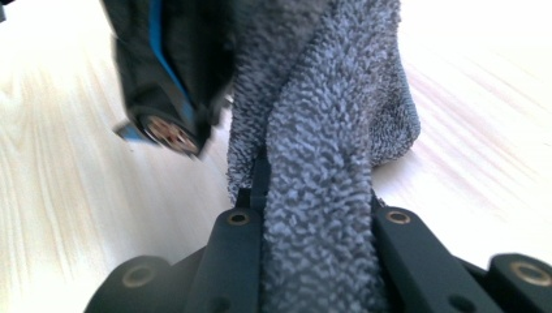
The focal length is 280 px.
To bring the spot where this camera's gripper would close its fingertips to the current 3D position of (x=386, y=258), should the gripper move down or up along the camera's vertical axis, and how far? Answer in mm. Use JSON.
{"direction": "down", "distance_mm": 17}

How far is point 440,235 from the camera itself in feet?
0.44

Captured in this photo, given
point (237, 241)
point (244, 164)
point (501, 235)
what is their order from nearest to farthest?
1. point (237, 241)
2. point (244, 164)
3. point (501, 235)

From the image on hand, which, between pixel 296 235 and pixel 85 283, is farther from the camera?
pixel 85 283

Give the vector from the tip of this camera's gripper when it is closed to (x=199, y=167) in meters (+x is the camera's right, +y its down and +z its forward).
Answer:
(-0.057, 0.001, 0.067)

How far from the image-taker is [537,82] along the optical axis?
161 mm

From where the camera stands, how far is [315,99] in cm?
7.6

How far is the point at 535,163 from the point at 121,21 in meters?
0.19

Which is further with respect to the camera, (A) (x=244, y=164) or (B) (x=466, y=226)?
(B) (x=466, y=226)

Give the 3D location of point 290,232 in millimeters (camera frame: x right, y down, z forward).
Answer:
(4, 18, 66)

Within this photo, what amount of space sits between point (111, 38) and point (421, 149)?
0.913ft

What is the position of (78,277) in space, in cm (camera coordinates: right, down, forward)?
(-11.3, 6.9, 16.1)

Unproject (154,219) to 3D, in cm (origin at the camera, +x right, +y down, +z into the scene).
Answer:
(-7.2, 3.8, 16.8)

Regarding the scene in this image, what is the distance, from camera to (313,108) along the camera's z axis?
0.08 meters

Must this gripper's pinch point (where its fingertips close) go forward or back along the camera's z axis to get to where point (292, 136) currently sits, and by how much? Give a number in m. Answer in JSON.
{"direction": "back", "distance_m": 0.037}

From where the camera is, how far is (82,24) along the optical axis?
28.3cm

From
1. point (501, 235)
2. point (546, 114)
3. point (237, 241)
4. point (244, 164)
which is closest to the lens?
point (237, 241)

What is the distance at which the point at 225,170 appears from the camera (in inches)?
6.86

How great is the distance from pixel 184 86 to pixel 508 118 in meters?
0.17

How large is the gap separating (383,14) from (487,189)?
4.38 inches

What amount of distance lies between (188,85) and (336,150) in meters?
0.04

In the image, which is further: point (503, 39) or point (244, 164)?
point (503, 39)

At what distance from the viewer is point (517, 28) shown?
0.18 m

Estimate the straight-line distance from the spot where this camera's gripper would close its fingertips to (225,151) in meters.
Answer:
0.08

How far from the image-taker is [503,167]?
0.14 meters

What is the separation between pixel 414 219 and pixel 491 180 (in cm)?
10.1

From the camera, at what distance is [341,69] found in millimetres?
77
